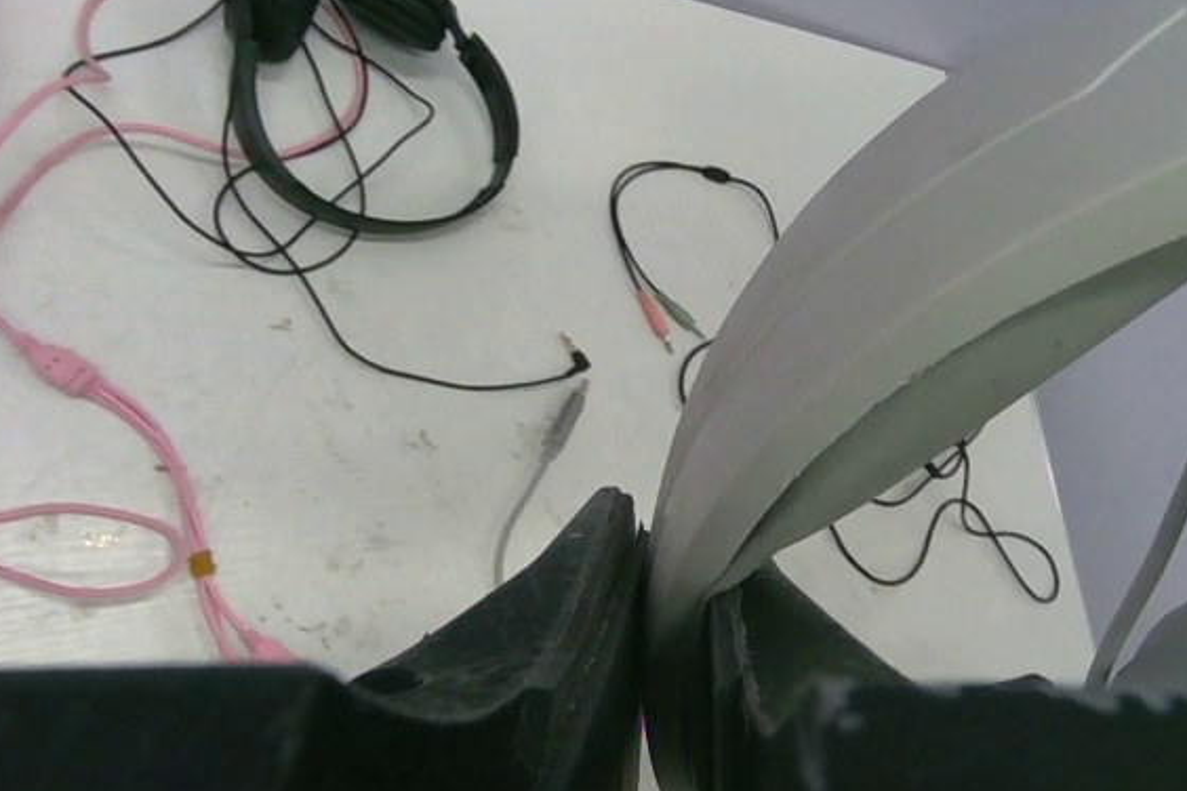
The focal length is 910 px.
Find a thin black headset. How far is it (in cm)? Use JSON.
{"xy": [396, 5], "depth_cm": 51.2}
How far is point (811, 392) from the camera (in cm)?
8.5
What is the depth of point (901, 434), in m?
0.097
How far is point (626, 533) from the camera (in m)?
0.121
